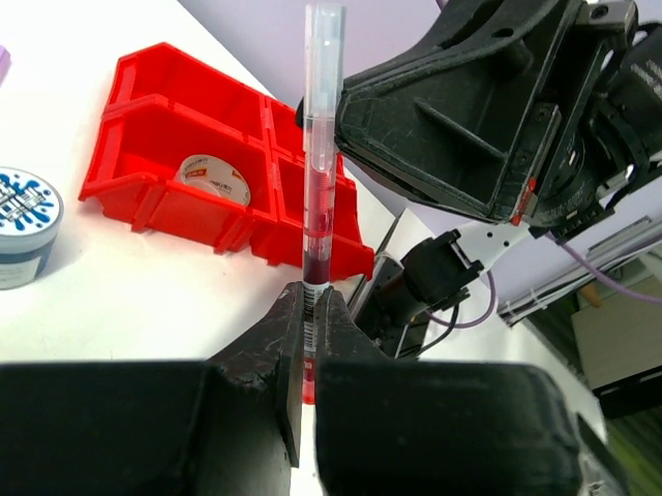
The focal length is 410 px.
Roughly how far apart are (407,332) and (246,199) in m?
0.292

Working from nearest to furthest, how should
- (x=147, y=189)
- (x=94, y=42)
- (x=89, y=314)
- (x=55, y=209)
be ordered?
(x=55, y=209) → (x=89, y=314) → (x=147, y=189) → (x=94, y=42)

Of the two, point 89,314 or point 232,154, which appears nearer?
point 89,314

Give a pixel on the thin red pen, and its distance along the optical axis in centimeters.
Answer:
[319, 196], 12.7 centimeters

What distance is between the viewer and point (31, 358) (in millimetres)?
292

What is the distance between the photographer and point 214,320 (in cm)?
40.5

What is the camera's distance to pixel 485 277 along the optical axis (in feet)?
2.725

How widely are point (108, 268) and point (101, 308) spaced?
42 mm

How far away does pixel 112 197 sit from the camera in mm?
372

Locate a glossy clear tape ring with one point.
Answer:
[212,178]

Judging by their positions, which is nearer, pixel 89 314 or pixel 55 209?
pixel 55 209

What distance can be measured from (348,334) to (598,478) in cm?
79.6

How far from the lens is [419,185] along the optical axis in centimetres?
14.3

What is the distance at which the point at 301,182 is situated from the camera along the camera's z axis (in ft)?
1.788

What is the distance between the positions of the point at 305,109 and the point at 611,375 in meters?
3.632

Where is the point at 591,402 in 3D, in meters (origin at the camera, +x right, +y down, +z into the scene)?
(0.545, 0.316, 0.841)

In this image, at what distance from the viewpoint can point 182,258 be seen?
423 millimetres

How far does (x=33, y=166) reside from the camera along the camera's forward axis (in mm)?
377

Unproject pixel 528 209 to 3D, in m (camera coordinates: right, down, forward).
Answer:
(0.079, -0.017, 0.162)
